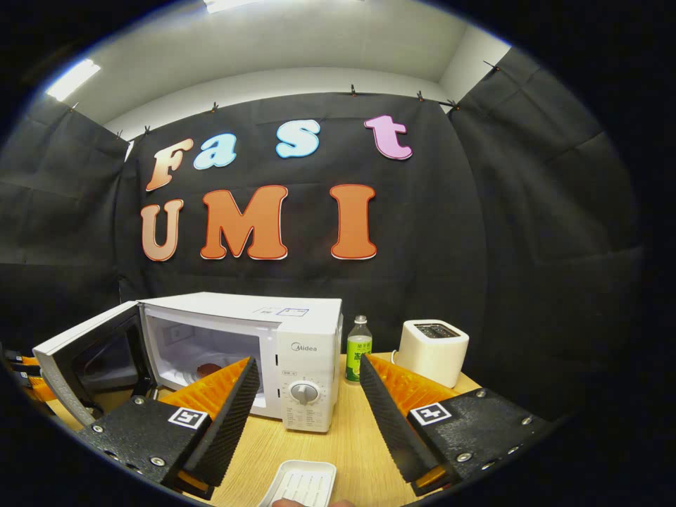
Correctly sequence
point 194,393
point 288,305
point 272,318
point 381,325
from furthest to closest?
point 381,325
point 288,305
point 272,318
point 194,393

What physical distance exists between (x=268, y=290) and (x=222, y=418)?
715 millimetres

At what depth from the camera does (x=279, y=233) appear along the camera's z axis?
762mm

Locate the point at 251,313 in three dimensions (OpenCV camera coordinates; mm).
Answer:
(-143, 115, 346)

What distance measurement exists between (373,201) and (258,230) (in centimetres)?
43.2

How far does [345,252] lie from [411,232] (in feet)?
0.83

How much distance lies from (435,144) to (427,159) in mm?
120

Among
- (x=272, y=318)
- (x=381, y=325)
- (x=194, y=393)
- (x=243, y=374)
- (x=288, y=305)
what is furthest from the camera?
(x=381, y=325)

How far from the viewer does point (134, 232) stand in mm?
743

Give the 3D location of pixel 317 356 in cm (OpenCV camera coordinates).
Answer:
(-2.2, 15.3, 26.3)

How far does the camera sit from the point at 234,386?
0.10 m

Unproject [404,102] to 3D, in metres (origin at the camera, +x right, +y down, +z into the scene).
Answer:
(0.377, -0.857, 0.844)

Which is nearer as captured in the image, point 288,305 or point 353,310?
point 288,305

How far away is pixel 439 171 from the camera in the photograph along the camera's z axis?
0.79m

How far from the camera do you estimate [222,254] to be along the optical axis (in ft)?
2.48

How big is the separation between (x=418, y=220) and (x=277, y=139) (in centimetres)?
67.0

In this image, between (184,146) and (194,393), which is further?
(184,146)

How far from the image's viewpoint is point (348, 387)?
45.5 centimetres

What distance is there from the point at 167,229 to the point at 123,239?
0.36 m

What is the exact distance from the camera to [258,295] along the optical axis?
0.75m

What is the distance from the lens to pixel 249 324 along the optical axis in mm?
301

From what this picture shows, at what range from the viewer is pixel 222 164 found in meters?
0.78
